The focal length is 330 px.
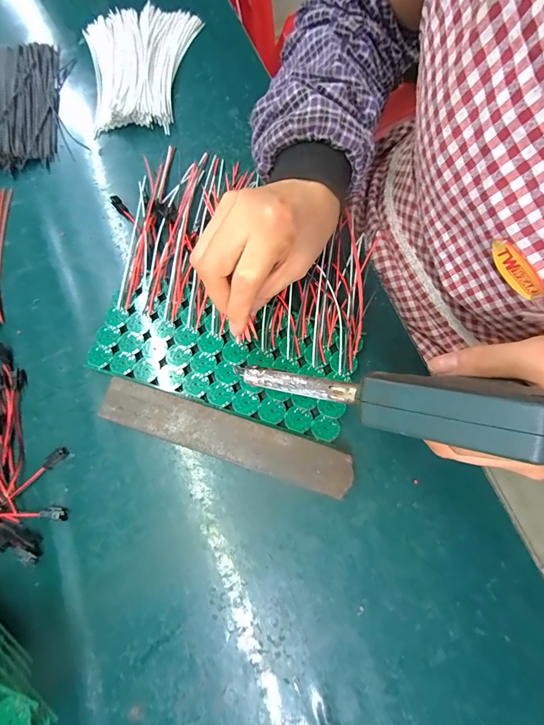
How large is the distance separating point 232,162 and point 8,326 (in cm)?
26.0

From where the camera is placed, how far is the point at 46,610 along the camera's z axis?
0.243m

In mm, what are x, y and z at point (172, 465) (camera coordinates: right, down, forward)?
(-79, 82, 264)

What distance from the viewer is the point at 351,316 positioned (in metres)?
0.274

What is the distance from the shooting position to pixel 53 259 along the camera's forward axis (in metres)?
0.315

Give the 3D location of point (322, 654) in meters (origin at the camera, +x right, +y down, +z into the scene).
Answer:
(0.035, 0.204, 0.231)

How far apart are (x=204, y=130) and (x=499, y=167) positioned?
0.285 metres

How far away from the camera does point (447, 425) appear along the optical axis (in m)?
0.151

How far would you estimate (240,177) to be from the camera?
31.7 cm

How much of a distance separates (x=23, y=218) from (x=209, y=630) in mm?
400

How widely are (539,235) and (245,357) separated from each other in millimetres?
202

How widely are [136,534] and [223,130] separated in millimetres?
384

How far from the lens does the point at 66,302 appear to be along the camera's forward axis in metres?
0.304

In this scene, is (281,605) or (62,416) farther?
(62,416)

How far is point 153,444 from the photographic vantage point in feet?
0.880

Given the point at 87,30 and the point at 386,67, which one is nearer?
the point at 386,67

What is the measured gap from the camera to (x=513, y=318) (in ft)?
0.744

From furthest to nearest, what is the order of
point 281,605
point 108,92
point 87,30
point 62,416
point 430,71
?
point 87,30, point 108,92, point 62,416, point 281,605, point 430,71

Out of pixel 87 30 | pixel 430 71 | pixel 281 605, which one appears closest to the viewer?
pixel 430 71

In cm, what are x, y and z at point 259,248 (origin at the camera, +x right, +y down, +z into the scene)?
(-0.8, -7.2, 20.9)

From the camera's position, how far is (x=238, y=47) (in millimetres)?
364

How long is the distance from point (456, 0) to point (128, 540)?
15.33 inches

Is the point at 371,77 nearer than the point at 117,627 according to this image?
No
